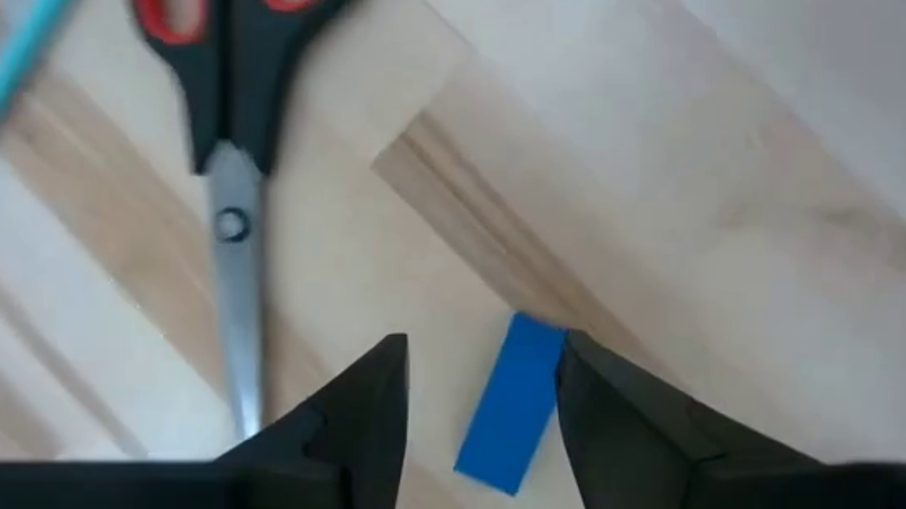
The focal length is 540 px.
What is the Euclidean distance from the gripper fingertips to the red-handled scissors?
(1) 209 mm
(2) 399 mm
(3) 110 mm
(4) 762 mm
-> (3) 110 mm
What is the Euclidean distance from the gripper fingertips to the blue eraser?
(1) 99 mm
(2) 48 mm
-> (2) 48 mm
